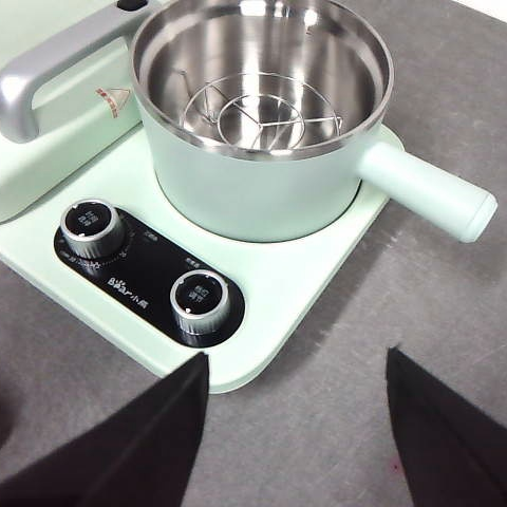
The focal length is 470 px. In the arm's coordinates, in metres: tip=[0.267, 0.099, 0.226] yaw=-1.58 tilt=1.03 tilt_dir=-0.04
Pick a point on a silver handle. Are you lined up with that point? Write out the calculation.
Silver handle: pixel (17, 83)
Going straight down, the gripper lands: below the image
Gap right in the image ~ -0.163 m
Gap up in the image ~ 0.197 m
Image right, in the arm's axes = (cos(yaw), sin(yaw)) = (cos(-1.58), sin(-1.58)) = (-0.009, -1.000)
Image up, in the arm's axes = (-sin(yaw), cos(yaw)) = (1.000, -0.009)
Move = gap right * image right + gap up * image up = -0.163 * (-0.009, -1.000) + 0.197 * (1.000, -0.009) = (0.198, 0.161) m
Goal = tip + move = (0.267, 0.099) + (0.198, 0.161) = (0.465, 0.260) m
Length of the move = sqrt(0.198**2 + 0.161**2) = 0.255 m
Lined up (within 0.02 m)? 0.255 >= 0.02, so no
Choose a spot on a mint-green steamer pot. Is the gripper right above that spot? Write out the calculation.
Mint-green steamer pot: pixel (263, 95)
Going straight down, the gripper lands: below the image
Gap right in the image ~ -0.020 m
Gap up in the image ~ 0.248 m
Image right, in the arm's axes = (cos(yaw), sin(yaw)) = (cos(-1.58), sin(-1.58)) = (-0.009, -1.000)
Image up, in the arm's axes = (-sin(yaw), cos(yaw)) = (1.000, -0.009)
Move = gap right * image right + gap up * image up = -0.020 * (-0.009, -1.000) + 0.248 * (1.000, -0.009) = (0.248, 0.018) m
Goal = tip + move = (0.267, 0.099) + (0.248, 0.018) = (0.515, 0.117) m
Length of the move = sqrt(0.248**2 + 0.018**2) = 0.249 m
Lined up (within 0.02 m)? 0.249 >= 0.02, so no
